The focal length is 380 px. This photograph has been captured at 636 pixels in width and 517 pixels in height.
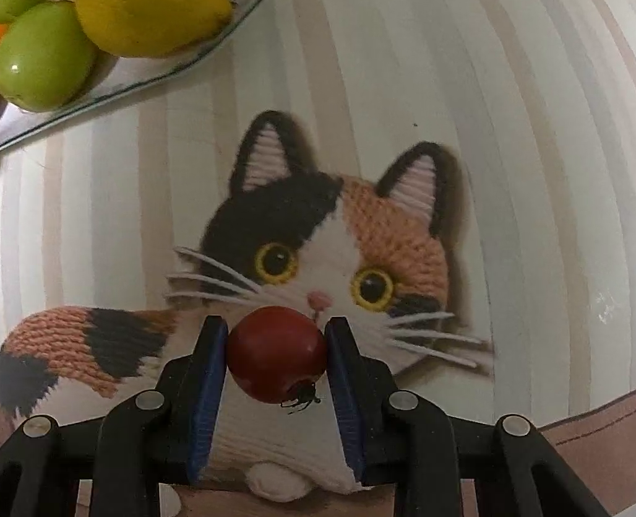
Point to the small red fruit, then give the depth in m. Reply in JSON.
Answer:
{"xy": [276, 355], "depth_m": 0.105}

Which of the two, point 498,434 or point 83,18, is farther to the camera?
point 83,18

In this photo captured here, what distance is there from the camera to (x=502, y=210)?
0.145 metres

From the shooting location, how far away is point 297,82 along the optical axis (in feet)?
0.511

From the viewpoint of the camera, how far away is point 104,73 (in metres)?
0.155

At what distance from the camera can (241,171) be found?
15.5 cm

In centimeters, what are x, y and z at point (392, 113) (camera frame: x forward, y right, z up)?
(15.1, 3.3, 6.0)

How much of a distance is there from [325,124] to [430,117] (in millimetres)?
46

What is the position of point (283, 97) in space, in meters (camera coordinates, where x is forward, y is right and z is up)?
(0.156, -0.014, 0.070)

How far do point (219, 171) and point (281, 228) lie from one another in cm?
3.7

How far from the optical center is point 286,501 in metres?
0.143

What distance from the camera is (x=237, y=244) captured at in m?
0.153

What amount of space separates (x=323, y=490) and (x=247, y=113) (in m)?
0.167

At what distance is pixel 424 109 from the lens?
15.0cm

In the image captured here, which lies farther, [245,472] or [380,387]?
[245,472]

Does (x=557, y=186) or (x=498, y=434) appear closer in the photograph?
(x=498, y=434)

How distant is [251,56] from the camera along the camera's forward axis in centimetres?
15.8

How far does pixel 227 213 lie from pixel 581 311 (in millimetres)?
161
